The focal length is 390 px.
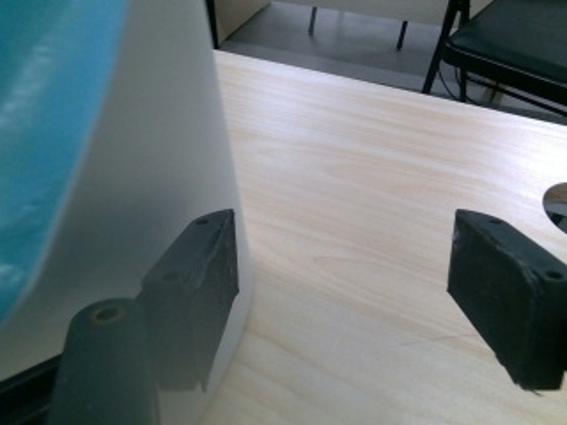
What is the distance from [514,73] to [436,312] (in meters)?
0.796

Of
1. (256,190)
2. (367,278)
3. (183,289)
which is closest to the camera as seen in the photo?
(183,289)

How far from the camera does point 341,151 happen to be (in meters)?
0.268

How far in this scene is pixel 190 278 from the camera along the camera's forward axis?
0.242ft

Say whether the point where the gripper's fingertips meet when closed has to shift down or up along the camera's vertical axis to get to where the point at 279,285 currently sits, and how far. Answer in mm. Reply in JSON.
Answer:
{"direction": "down", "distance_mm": 32}

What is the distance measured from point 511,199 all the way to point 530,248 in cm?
17.8

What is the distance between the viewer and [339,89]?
12.56 inches

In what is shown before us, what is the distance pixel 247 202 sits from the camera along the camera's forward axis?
243mm

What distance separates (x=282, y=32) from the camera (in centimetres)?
181.4

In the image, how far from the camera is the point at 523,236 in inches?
3.20

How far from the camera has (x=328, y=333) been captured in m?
0.184

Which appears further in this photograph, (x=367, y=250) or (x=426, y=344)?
(x=367, y=250)

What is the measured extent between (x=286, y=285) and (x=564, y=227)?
17.0cm

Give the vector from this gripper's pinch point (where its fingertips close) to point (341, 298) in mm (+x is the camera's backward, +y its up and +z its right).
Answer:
(-84, -38, 13)

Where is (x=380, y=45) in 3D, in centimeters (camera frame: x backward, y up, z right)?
(-168.4, 74.7, 43.2)

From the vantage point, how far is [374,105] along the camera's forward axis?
30.2 centimetres

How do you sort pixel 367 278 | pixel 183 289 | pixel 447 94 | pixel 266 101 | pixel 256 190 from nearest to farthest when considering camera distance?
pixel 183 289, pixel 367 278, pixel 256 190, pixel 266 101, pixel 447 94

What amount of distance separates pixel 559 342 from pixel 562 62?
0.907m

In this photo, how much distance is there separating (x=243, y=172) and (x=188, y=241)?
0.179m

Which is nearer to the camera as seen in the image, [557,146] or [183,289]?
[183,289]

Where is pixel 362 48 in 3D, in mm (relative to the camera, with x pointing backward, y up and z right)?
(-1674, 724, 350)

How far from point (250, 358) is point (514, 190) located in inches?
7.45

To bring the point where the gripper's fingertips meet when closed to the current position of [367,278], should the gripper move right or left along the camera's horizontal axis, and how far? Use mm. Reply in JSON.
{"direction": "right", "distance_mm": 28}

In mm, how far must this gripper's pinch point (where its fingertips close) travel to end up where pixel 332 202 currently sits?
128

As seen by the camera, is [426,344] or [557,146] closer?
[426,344]

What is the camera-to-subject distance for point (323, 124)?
290 millimetres

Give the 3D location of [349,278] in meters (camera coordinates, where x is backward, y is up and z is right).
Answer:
(-0.202, -0.035, 0.036)
